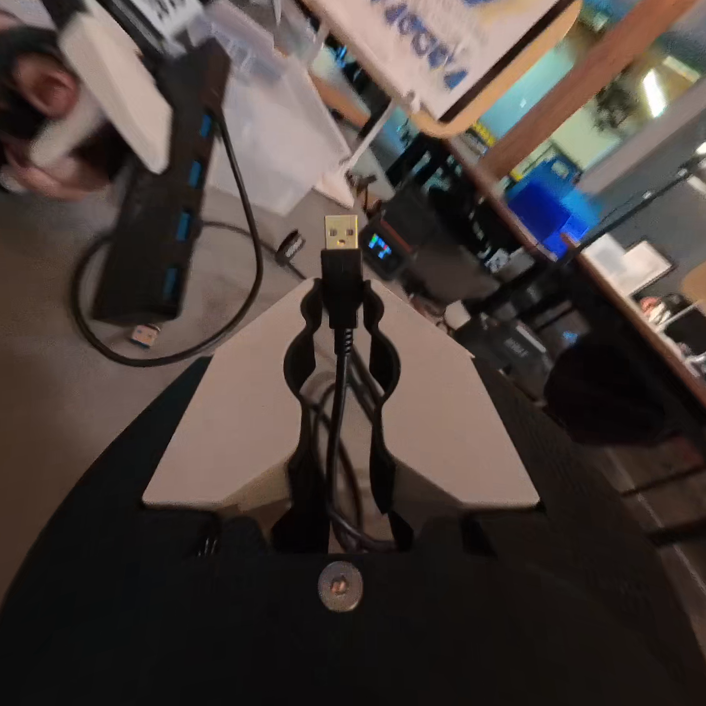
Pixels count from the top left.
Q: Give me the range from the camera to the lit screen seen at x=382, y=250.
A: 48.4 centimetres
Q: What depth does the camera see the hub seen at x=162, y=225 at?
A: 11.1 centimetres
Q: Give me the depth of pixel x=229, y=213.
A: 35.7 centimetres
Q: Roughly how far is the lit screen seen at x=382, y=250 from pixel x=229, y=213 in the actual scene?
A: 20.1 centimetres
Q: Which is further off, pixel x=386, y=493 or pixel x=576, y=157?
A: pixel x=576, y=157
Q: Which is nearer to us in this shot, pixel x=673, y=129 or pixel x=339, y=651?
A: pixel x=339, y=651
Q: What's the distance to pixel x=652, y=559 from the camera position?
A: 6.1 centimetres
